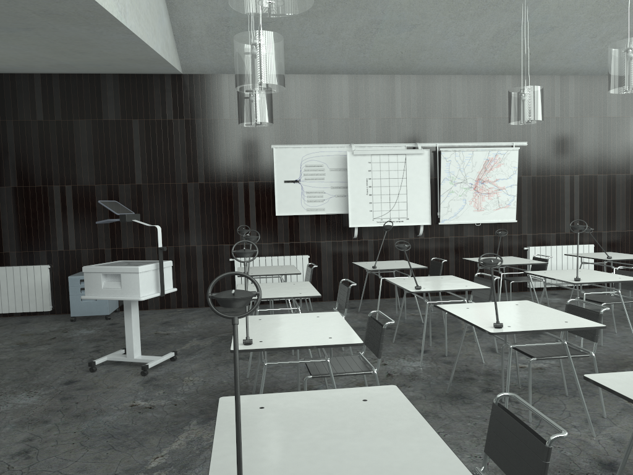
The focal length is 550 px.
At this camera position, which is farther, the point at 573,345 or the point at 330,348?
the point at 573,345

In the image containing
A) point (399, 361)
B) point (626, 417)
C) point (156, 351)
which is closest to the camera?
point (626, 417)

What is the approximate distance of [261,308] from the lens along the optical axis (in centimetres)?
758

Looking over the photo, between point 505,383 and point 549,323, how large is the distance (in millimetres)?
1109

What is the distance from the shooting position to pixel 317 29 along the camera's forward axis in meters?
6.81

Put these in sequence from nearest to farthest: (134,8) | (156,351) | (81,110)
1. (134,8)
2. (156,351)
3. (81,110)

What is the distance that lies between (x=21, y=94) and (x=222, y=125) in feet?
8.76

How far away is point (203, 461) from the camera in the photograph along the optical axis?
3036 millimetres

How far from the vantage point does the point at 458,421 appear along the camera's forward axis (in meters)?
3.48

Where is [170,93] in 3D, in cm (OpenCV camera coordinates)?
(-201, -198, 755)

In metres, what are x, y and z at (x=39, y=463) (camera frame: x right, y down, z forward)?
(-1.54, 1.26, 3.06)

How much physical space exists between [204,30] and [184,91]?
44.6 inches

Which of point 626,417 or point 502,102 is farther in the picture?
point 502,102

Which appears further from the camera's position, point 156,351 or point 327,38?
point 327,38

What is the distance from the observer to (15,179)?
7318 millimetres

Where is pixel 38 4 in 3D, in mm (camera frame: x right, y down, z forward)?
(-1605, -1345, 3167)

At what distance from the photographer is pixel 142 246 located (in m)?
7.58

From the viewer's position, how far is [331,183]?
25.7 ft

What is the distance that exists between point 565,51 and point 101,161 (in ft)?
21.6

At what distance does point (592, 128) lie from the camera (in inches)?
329

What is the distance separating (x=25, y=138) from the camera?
288 inches

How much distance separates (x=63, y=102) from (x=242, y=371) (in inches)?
192

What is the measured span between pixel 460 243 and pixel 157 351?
4.74 metres
